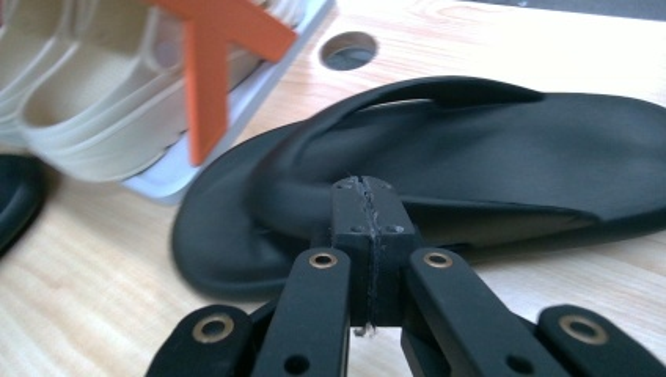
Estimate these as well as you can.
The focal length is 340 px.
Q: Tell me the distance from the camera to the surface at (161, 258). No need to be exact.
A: 9 inches.
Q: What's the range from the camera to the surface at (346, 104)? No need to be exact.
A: 7 inches.
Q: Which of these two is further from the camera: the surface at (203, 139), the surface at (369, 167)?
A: The surface at (203, 139).
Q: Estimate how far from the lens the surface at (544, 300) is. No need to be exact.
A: 7 inches.
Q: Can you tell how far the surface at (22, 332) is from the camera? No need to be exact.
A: 8 inches.
